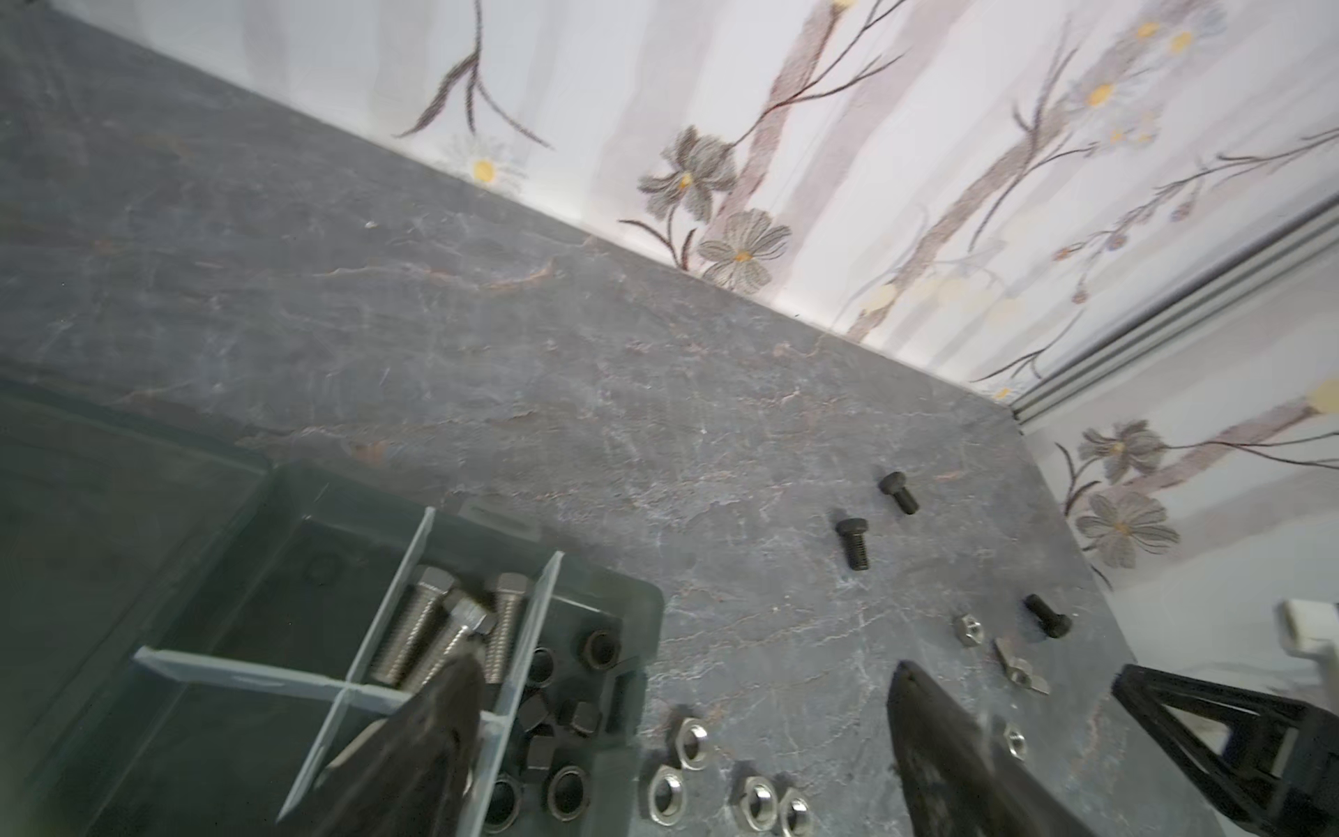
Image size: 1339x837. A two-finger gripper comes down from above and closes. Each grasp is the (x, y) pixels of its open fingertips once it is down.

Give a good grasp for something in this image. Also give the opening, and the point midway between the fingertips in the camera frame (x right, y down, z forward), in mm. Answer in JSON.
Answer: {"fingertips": [[884, 462], [910, 532]], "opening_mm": 74, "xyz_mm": [221, 82, 489]}

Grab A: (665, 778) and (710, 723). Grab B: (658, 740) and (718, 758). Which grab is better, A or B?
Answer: B

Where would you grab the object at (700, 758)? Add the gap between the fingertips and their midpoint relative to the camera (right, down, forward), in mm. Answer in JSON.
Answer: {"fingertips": [[664, 693], [711, 801]], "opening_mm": 57, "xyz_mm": [1, 182, 274]}

